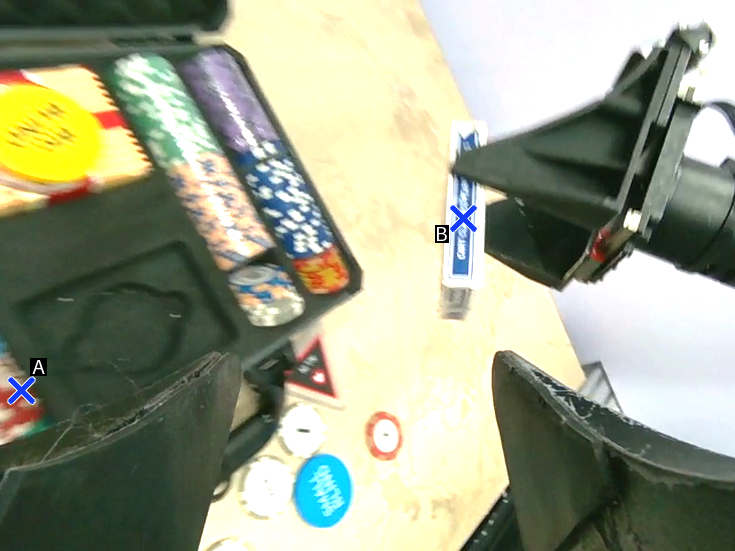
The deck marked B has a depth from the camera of 24cm.
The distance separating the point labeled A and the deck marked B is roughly 21cm.
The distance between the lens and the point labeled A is 22cm.
